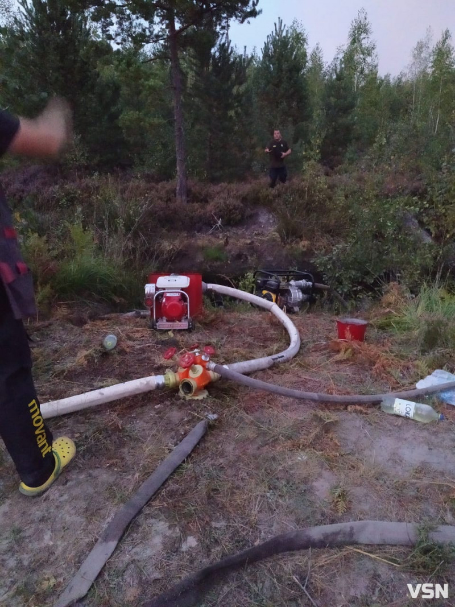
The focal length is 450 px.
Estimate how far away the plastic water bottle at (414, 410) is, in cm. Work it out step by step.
Edge pixels: (381, 402), (440, 418)
Actual span: about 32.7 cm
Span in the image = sqrt((440 - 381)^2 + (418 - 402)^2) = 61 px
Depth = focal length * actual span / span in the image = 450 * 32.7 / 61 = 241.2 cm
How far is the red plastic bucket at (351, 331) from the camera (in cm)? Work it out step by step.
Edge pixels: (336, 325), (367, 325)
Actual span: about 23.5 cm
Span in the image = 367 - 336 = 31 px
Depth = focal length * actual span / span in the image = 450 * 23.5 / 31 = 341.1 cm
